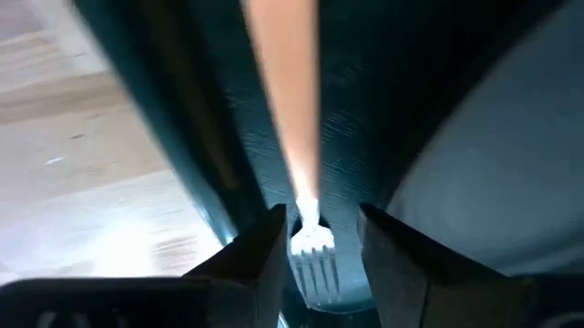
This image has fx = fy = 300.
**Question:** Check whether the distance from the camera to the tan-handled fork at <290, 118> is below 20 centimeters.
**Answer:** Yes

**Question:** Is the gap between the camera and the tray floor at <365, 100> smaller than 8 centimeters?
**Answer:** No

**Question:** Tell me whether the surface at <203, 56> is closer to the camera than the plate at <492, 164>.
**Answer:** Yes

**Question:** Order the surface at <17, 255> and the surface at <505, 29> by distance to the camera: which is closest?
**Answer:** surface at <505, 29>

